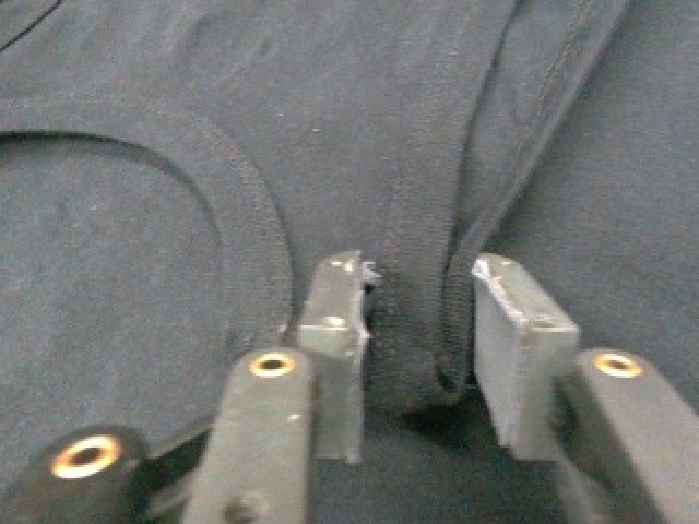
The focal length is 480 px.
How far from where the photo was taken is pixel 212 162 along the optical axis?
0.133 meters

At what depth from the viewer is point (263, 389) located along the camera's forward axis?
0.064m

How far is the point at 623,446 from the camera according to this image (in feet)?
0.166

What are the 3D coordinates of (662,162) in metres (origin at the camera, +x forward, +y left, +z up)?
(0.106, -0.073, 0.023)

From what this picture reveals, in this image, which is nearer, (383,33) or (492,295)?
(492,295)

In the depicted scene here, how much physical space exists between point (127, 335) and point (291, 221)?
46mm

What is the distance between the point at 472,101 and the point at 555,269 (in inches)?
1.99

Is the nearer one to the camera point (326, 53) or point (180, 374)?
point (180, 374)

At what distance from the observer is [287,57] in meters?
0.152

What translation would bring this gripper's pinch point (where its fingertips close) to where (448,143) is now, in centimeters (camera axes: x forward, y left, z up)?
(0.4, -1.0, 3.6)

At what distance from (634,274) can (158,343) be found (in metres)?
0.104

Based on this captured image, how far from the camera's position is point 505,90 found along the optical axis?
123 mm

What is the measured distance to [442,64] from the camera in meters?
0.132

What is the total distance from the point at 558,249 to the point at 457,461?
0.048 metres

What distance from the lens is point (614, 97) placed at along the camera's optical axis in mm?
115

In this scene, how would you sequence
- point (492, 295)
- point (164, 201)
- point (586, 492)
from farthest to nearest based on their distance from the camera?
point (164, 201) → point (492, 295) → point (586, 492)

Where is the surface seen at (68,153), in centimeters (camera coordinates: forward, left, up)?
(15.2, 8.7, 3.4)

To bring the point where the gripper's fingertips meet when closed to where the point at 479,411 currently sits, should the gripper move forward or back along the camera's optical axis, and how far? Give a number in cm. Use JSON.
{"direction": "back", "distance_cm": 2.2}

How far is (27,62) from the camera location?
0.174 m

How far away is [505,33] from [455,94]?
2.9 cm

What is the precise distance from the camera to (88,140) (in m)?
0.152

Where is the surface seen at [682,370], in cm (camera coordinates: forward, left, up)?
(8.6, -6.3, -2.0)

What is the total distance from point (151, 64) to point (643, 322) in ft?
0.541

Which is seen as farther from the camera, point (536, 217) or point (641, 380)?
point (536, 217)

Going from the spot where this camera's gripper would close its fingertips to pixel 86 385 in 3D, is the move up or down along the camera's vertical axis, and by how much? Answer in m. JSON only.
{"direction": "down", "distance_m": 0.021}

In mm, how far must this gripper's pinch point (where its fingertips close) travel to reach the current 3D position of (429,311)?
17

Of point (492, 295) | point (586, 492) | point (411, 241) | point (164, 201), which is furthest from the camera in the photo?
point (164, 201)
